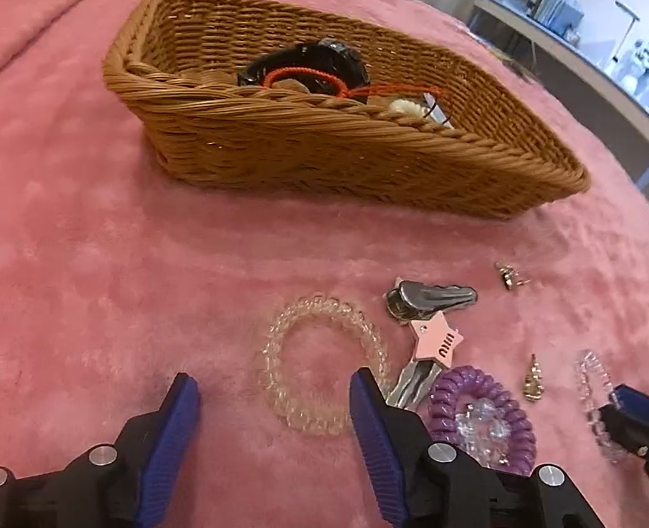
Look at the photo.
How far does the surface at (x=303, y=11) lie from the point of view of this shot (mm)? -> ~245 mm.
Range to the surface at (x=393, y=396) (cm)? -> ~13.2 cm.
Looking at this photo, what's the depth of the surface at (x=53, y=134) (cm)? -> ~15.9 cm.
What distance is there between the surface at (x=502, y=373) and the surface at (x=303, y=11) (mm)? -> ~270 mm.
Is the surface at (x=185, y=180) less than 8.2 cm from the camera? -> Nope.
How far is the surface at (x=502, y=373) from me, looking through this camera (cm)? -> ~15.7 cm.
